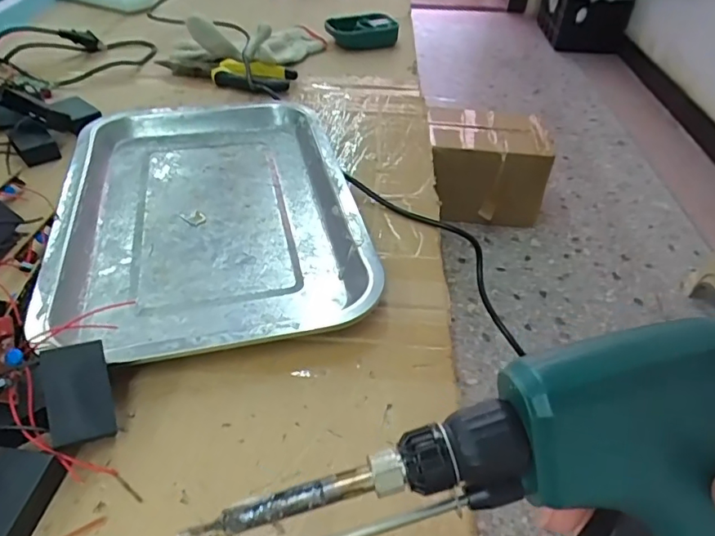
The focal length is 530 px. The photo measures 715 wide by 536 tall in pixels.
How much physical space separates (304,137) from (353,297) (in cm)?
22.3

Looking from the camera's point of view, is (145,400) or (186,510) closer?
(186,510)

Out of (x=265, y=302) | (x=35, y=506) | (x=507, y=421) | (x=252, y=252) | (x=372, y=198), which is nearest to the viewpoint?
(x=507, y=421)

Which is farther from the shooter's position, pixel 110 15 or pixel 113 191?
pixel 110 15

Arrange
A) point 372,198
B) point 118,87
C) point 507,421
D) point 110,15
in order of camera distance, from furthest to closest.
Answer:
point 110,15 → point 118,87 → point 372,198 → point 507,421

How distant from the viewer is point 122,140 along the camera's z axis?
0.494m

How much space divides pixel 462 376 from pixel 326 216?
0.999 m

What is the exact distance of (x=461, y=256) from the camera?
65.25 inches

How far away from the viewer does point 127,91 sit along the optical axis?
59.2 cm

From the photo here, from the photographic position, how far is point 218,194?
432 mm

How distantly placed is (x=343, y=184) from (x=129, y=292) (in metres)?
0.173

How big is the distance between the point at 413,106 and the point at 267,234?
0.860 ft

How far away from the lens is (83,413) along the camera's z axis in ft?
0.851

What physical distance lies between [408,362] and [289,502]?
0.169 meters

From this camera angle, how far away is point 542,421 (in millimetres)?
150

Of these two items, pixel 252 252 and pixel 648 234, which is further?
pixel 648 234

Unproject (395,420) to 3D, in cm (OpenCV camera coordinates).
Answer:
(2.0, 8.1, 28.3)

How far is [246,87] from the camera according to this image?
1.910ft

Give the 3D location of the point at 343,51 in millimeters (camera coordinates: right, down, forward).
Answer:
(-18, -288, 706)

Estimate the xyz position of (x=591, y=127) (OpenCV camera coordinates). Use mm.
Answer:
(1169, -705, 2659)

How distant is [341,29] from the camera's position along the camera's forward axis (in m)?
0.705

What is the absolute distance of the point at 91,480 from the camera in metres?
0.254

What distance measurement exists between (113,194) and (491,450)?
0.383m
